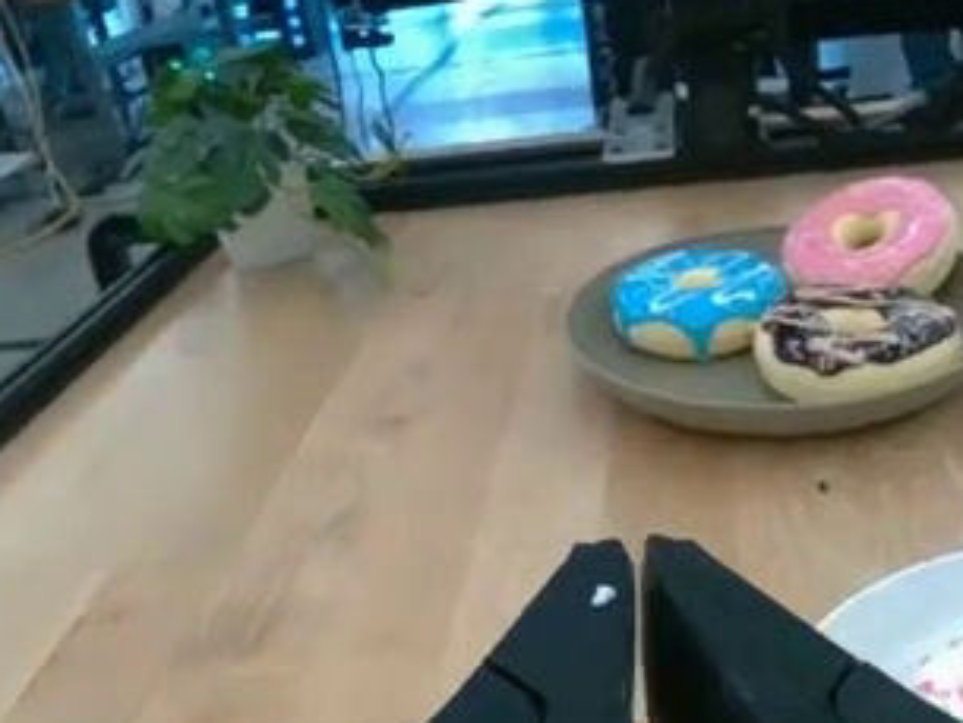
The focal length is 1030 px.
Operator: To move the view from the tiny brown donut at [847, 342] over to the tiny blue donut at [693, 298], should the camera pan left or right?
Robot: left
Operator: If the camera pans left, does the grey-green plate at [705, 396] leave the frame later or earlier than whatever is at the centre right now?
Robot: earlier
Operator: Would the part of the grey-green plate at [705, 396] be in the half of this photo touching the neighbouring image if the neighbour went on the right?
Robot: yes
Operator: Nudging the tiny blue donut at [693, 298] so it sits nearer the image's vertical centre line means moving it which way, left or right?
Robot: left
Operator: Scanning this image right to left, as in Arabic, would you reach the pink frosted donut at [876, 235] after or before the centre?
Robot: before
